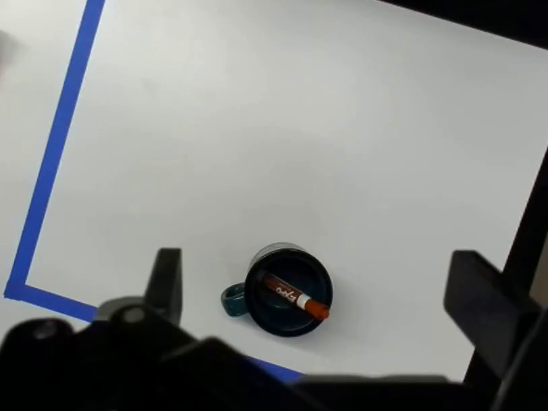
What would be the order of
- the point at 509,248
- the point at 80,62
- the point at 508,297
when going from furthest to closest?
the point at 509,248
the point at 80,62
the point at 508,297

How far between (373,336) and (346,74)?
350 millimetres

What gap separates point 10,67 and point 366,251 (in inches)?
21.16

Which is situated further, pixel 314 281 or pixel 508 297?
pixel 314 281

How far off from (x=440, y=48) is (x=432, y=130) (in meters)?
0.103

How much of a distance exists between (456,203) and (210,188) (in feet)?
1.055

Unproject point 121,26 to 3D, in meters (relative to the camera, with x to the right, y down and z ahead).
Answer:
(-0.200, -0.236, 0.637)

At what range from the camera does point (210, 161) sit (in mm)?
657

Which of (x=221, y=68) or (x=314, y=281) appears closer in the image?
(x=314, y=281)

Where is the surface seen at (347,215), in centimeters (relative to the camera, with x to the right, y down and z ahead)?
(9.6, 1.3, 67.1)

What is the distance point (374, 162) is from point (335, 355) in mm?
266

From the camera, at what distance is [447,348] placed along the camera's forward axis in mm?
692

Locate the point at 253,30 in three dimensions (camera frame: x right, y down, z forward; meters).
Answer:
(-0.027, -0.227, 0.646)

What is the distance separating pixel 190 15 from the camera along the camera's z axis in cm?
64.1

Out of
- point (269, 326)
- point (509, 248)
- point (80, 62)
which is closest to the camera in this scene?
point (269, 326)

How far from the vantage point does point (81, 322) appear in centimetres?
66.2

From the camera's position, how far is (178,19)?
0.640 metres

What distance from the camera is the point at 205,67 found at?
2.122ft

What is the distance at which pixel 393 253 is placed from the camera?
0.678 m

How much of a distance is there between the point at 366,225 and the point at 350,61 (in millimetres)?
214

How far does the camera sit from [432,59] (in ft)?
2.165

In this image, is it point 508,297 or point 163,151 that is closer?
point 508,297

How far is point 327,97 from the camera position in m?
0.657
